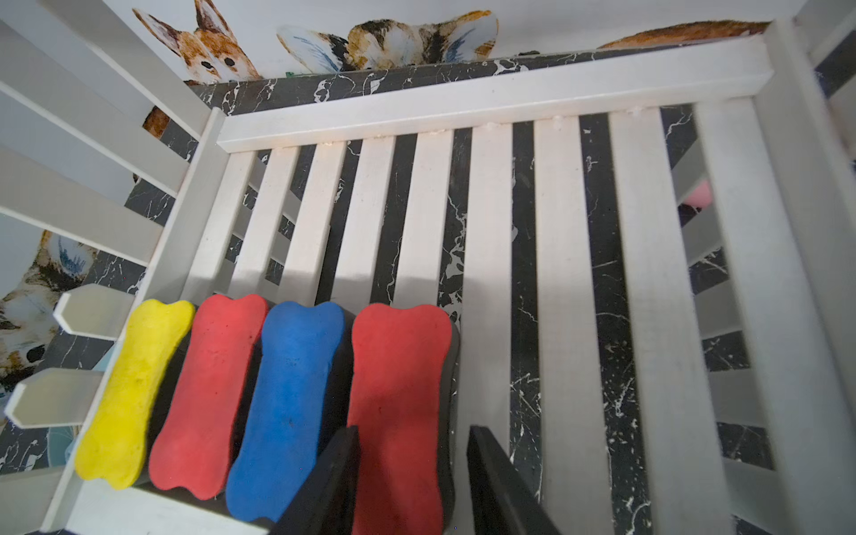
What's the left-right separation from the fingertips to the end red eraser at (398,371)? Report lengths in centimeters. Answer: left: 0.6
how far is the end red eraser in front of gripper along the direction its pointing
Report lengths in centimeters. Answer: 1.4
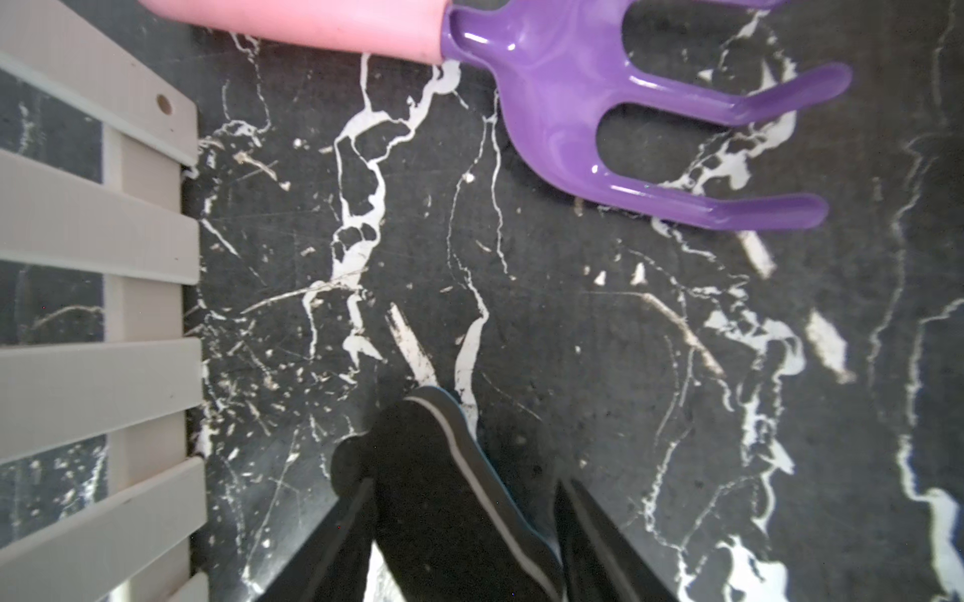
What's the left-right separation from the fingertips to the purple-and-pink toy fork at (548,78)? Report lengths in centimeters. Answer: right: 2.3
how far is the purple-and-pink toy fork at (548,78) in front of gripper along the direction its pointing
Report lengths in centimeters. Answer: 5.7
